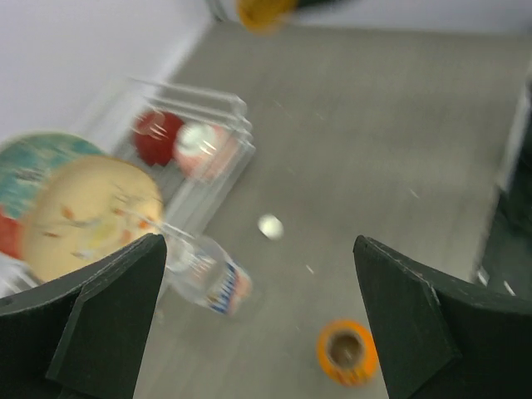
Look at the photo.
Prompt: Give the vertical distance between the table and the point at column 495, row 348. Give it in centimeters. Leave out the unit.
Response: 37.5

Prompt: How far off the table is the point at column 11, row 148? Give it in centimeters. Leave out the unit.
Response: 20.7

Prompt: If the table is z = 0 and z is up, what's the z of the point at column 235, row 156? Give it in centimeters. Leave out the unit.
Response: 3.2

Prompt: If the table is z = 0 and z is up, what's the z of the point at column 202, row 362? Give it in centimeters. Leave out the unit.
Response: 0.0

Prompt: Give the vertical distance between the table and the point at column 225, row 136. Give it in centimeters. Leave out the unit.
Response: 5.9

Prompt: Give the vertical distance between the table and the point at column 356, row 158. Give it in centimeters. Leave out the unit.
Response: 0.0

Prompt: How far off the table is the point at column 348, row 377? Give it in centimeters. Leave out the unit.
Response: 8.7

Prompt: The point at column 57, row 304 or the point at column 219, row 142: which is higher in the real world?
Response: point at column 57, row 304

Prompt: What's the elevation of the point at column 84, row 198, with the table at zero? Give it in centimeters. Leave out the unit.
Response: 14.9

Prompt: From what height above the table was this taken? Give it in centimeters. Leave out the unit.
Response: 45.0

